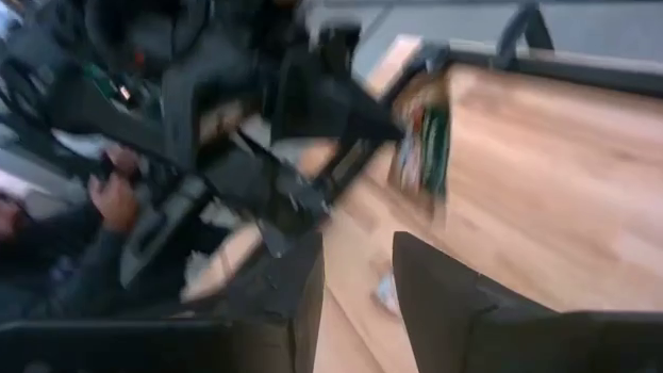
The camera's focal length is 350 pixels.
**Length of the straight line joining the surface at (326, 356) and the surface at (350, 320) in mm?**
Around 54 millimeters.

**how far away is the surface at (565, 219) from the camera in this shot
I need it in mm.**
Around 336 millimeters.

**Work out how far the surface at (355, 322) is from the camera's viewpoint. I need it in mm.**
Around 426 millimeters.

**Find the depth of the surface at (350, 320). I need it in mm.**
Around 432 millimeters.

